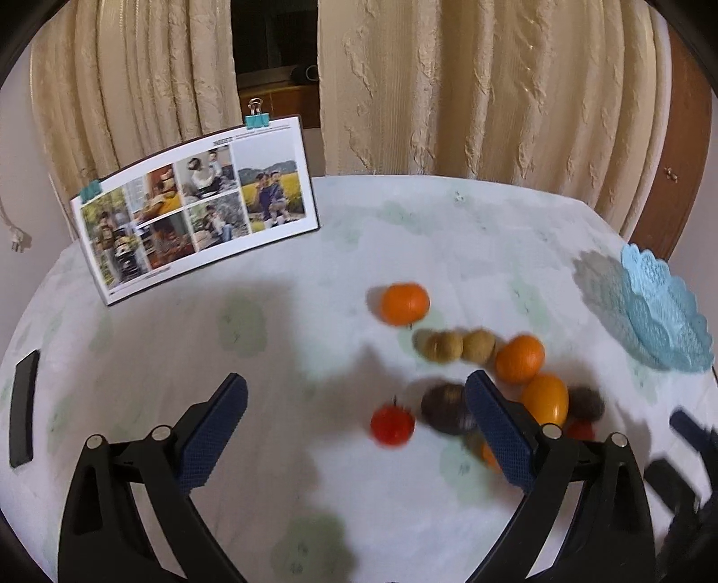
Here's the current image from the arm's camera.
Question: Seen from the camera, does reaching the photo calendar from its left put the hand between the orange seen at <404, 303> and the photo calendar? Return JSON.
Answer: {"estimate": "no"}

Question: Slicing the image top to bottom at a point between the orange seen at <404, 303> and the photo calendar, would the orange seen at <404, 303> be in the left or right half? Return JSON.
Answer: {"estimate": "right"}

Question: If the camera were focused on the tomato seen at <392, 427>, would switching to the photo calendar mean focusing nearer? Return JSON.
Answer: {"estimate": "no"}

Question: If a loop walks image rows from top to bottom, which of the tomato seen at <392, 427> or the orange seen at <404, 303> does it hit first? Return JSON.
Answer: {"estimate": "the orange"}

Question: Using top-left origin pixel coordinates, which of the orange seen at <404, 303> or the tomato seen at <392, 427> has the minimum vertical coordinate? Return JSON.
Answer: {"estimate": "the orange"}

